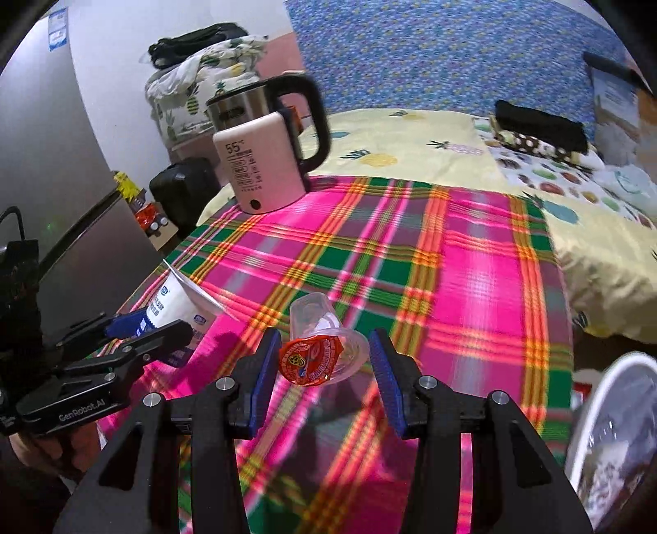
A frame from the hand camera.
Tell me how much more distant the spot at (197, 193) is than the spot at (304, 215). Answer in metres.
0.488

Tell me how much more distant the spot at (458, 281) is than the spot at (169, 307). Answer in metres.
0.090

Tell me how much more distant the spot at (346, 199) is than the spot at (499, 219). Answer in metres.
0.108

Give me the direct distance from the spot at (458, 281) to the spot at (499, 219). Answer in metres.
0.146

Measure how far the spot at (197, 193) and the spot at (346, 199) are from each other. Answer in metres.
0.733

